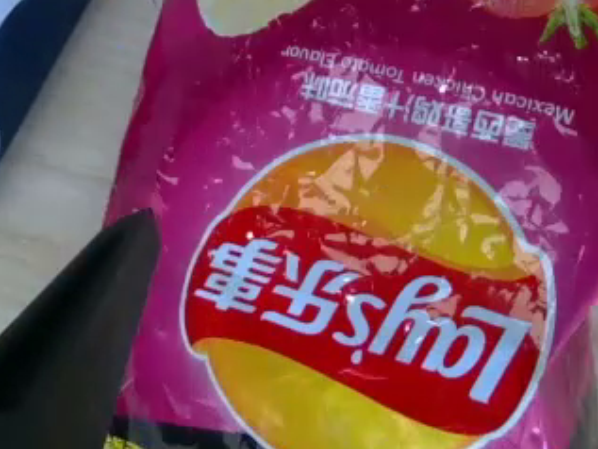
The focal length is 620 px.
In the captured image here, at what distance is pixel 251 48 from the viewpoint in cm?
16.2

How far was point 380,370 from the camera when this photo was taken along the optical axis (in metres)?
0.140

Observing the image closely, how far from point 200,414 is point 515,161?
0.098 meters

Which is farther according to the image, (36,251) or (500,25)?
(36,251)

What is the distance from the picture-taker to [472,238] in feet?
0.451

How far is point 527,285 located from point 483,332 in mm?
15

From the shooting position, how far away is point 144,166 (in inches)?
6.85

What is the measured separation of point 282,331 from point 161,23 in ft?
0.321

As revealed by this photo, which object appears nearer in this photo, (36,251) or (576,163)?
(576,163)

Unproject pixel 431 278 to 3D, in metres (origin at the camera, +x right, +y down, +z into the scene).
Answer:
(0.031, 0.012, 0.139)

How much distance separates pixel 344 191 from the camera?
0.148 m

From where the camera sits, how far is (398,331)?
0.139 meters

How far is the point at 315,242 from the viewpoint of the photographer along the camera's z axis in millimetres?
148

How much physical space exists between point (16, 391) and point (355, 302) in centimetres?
8.0

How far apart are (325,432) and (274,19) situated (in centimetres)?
10.4

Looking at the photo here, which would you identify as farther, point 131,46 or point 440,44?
point 131,46

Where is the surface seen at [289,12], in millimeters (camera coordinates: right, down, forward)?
(-2, -54, 159)

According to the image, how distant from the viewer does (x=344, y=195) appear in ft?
0.484

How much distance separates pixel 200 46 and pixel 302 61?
0.107 feet

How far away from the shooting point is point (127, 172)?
17.9cm

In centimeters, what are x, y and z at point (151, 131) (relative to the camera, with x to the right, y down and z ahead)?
(-4.0, -2.5, 17.5)
